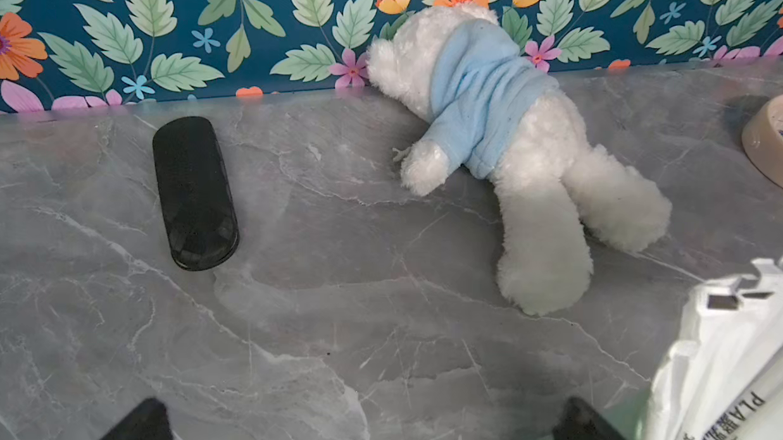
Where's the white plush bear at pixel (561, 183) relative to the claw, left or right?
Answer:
Right, that's it.
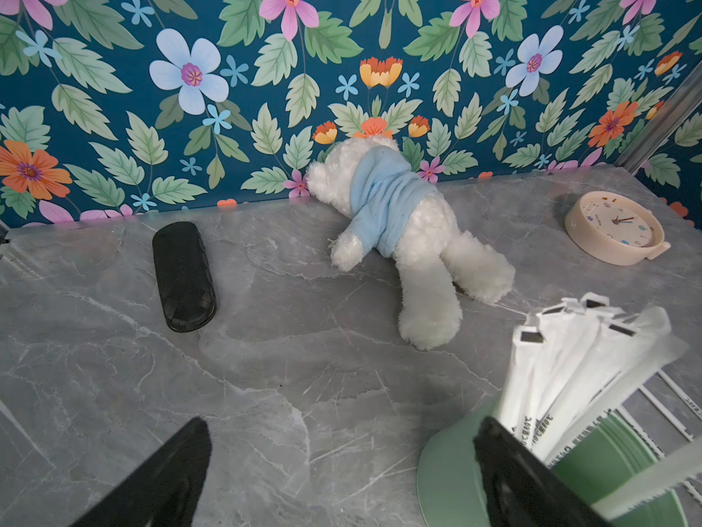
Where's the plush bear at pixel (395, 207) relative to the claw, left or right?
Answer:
Right, that's it.
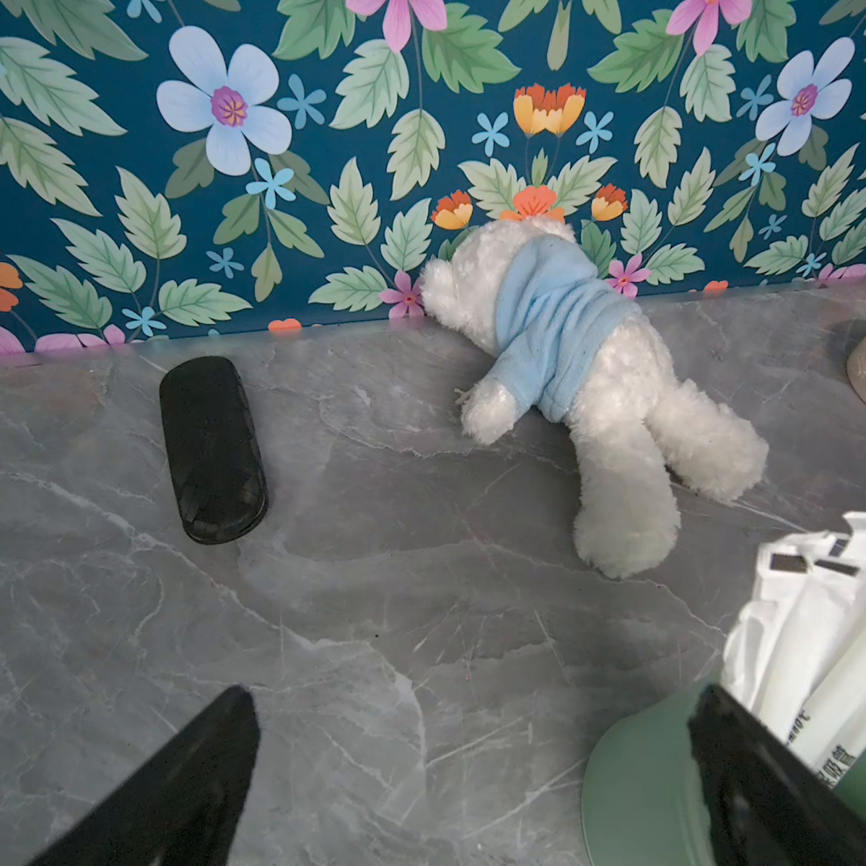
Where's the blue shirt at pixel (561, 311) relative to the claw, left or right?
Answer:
Right, that's it.
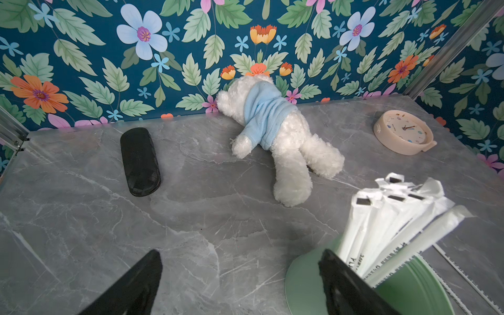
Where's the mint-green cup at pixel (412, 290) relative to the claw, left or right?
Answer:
Right, that's it.
